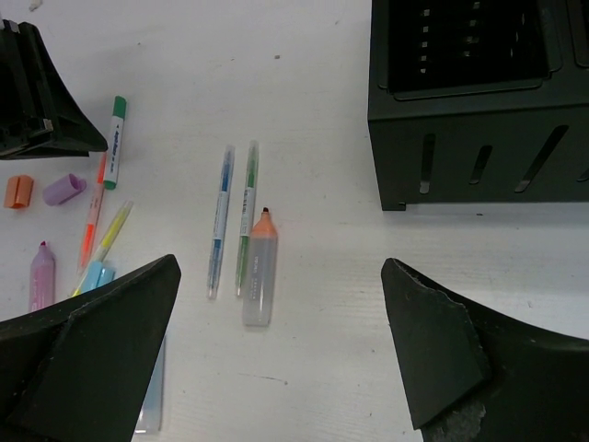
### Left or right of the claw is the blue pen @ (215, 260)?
left

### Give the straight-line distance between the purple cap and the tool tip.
about 358 millimetres

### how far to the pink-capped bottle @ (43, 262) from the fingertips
about 349 millimetres

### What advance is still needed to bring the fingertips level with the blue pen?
about 105 millimetres

